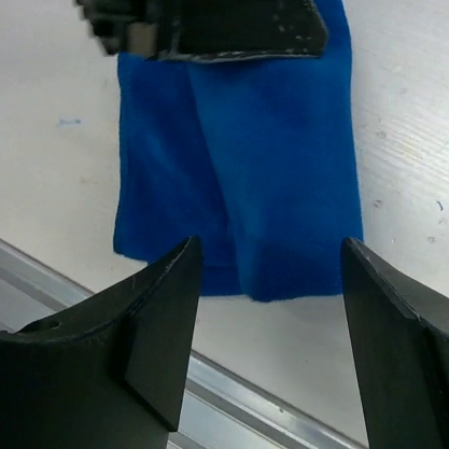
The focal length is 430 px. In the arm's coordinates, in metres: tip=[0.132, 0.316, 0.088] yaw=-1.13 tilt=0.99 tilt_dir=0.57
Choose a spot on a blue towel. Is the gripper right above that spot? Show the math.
Blue towel: pixel (293, 244)
Where the gripper would land: (279, 247)
Offset right in the picture ≈ 0.005 m
Offset up in the picture ≈ 0.001 m
Picture right, in the arm's axes = (cos(yaw), sin(yaw)) = (cos(-1.13), sin(-1.13)) = (0.427, -0.904)
Picture up, in the arm's axes = (-sin(yaw), cos(yaw)) = (0.904, 0.427)
Move = offset right * picture right + offset up * picture up = 0.005 * (0.427, -0.904) + 0.001 * (0.904, 0.427) = (0.003, -0.004) m
Target = tip + move = (0.132, 0.316) + (0.003, -0.004) = (0.135, 0.312) m
Length of the move = sqrt(0.003^2 + (-0.004)^2) = 0.005 m
Lined up (within 0.02 m)? 0.005 < 0.02, so yes
